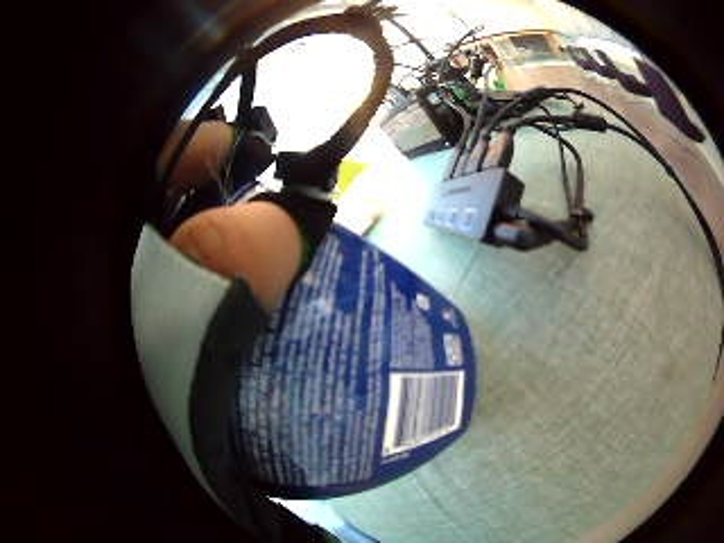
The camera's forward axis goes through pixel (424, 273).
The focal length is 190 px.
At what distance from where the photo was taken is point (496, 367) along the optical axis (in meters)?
0.10

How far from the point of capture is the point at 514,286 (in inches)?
4.40

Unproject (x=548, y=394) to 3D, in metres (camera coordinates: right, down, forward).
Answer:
(0.067, 0.065, 0.070)

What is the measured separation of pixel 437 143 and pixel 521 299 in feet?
0.92

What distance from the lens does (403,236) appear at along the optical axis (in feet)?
0.68

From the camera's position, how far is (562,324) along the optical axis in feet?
0.27

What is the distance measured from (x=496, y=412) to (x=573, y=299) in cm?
7.9

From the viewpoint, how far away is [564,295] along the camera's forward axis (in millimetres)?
89

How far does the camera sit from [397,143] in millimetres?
297

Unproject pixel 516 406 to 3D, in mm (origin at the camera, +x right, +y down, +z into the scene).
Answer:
(51, 73, 77)

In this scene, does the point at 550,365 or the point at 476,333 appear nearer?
the point at 550,365

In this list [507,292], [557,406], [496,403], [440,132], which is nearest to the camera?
[557,406]

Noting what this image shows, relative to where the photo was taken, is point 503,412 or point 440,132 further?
point 440,132

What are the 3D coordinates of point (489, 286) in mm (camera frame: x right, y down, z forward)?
(45, 9, 123)

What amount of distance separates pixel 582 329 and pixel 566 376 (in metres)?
0.03

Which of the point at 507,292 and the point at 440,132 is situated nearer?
the point at 507,292

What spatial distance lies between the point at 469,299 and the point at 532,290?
1.74 inches

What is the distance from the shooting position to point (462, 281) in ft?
0.45

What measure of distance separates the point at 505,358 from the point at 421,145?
33.7 cm

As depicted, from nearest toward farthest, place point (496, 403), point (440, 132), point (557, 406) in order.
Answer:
point (557, 406)
point (496, 403)
point (440, 132)

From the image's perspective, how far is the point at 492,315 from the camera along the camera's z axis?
11.3 cm

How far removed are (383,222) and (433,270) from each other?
132 mm

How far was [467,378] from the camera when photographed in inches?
3.55
